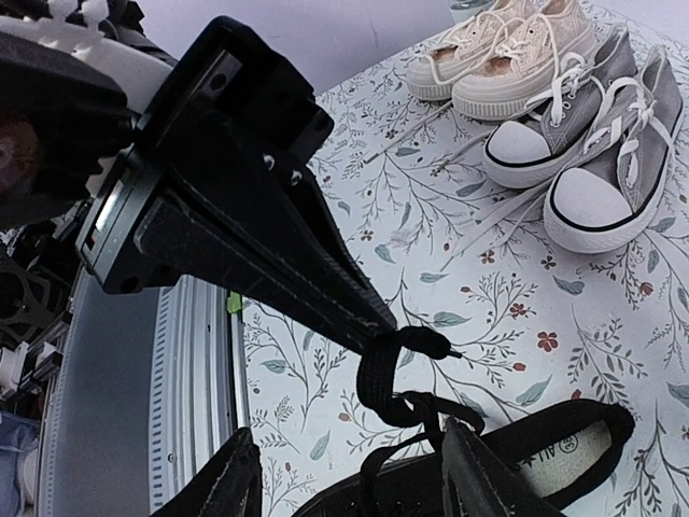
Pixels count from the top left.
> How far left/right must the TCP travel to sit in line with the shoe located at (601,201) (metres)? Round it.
0.19 m right.
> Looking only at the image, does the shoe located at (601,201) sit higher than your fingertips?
Yes.
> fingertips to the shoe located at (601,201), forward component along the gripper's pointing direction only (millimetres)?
Roughly 163 mm.
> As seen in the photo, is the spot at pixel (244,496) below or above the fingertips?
Below.
